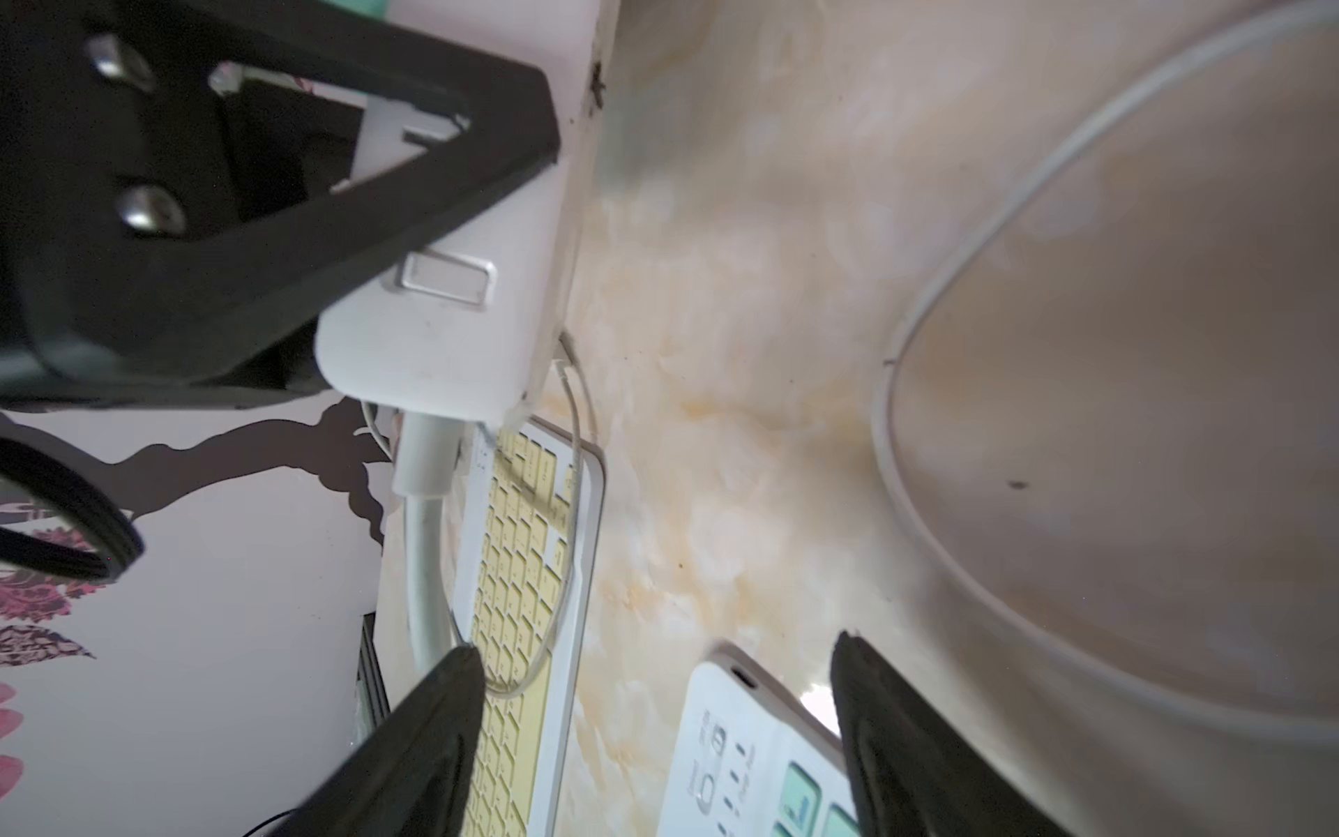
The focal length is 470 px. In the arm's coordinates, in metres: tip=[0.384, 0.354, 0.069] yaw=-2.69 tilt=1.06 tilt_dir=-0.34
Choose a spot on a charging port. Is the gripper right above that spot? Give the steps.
Charging port: pixel (743, 677)
Where the gripper would land: (805, 630)
Error right in the image ≈ -0.021 m
Error up in the image ≈ -0.016 m
Image right, in the arm's axes = (cos(yaw), sin(yaw)) = (cos(-2.69), sin(-2.69)) = (-0.900, -0.436)
Image up, in the arm's axes = (-sin(yaw), cos(yaw)) = (0.436, -0.900)
Move = error right · image right + error up · image up = -0.021 · (-0.900, -0.436) + (-0.016) · (0.436, -0.900) = (0.012, 0.024) m
Goal = tip + move = (0.384, 0.354) + (0.012, 0.024) = (0.396, 0.378) m
Distance to move = √(0.012² + 0.024²) = 0.027 m
Lined up (within 0.02 m)? 0.027 ≥ 0.02, so no
